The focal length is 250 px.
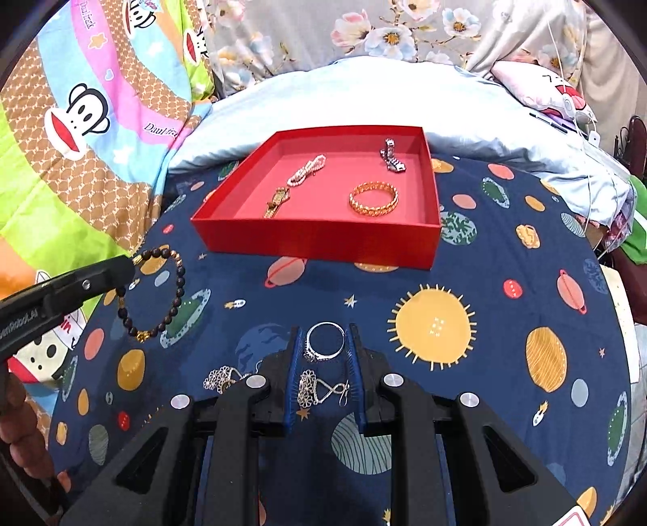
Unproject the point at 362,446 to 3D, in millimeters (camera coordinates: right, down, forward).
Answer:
(24, 111, 131)

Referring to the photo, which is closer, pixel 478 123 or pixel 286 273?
pixel 286 273

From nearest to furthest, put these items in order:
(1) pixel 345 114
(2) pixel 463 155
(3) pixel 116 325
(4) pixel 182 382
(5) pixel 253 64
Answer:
(4) pixel 182 382, (3) pixel 116 325, (2) pixel 463 155, (1) pixel 345 114, (5) pixel 253 64

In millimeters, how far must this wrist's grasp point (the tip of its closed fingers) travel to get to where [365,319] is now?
67

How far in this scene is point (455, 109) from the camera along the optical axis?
0.413 meters

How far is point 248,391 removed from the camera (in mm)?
72

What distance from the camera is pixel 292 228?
0.208 metres

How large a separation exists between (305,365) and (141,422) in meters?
0.168

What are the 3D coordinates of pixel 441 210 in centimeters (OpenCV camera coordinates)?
(13.1, -6.9, 25.4)

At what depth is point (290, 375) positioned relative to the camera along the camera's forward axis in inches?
3.36

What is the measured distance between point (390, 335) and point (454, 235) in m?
0.128

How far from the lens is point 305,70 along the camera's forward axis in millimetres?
870

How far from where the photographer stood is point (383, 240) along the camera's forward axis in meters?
0.193

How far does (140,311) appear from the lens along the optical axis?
0.762 ft

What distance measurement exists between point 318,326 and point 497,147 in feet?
1.357

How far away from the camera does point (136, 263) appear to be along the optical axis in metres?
0.132

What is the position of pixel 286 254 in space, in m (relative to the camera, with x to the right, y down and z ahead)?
(-0.037, -0.017, 0.240)

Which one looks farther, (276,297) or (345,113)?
(345,113)

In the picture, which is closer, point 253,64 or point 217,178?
point 217,178

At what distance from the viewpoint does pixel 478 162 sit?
1.045ft

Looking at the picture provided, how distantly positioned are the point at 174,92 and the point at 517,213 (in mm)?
911

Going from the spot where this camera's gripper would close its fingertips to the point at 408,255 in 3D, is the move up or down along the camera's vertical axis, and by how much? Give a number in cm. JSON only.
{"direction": "up", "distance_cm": 5.0}

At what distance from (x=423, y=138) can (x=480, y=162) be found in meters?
0.123

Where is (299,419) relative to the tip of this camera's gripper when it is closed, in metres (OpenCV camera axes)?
(-0.018, 0.064, 0.020)

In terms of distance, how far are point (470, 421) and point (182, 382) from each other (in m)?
0.211

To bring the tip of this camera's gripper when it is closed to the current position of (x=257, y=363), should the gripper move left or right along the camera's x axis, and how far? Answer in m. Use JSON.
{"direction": "left", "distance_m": 0.053}

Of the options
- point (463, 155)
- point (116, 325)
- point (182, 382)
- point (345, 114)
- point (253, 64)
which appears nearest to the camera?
point (182, 382)
